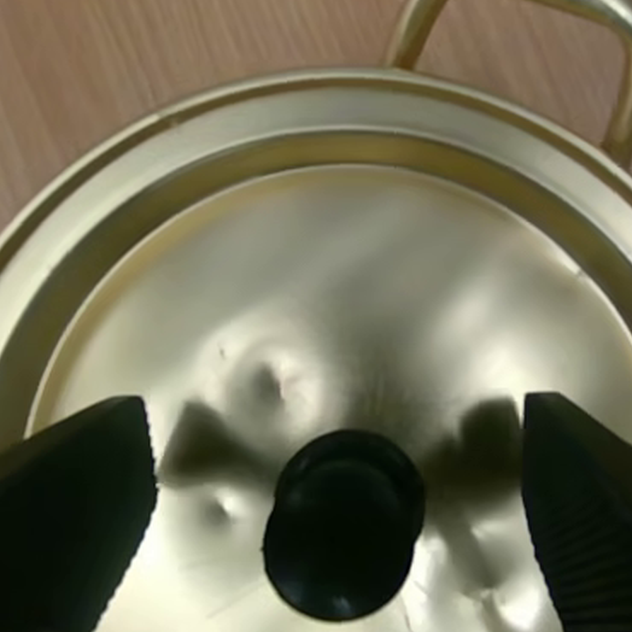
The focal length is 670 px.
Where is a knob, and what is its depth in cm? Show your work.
Pixel: (345, 520)
Endpoints: (320, 618), (368, 433)
Span in the image = sqrt((368 - 320)**2 + (618 - 433)**2) = 191 px
Real span ~ 3.2 cm
Depth = focal length * real span / span in the image = 670 * 3.2 / 191 = 11.2 cm
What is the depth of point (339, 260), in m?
0.14
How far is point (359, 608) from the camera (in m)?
0.10
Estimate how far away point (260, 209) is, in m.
0.14
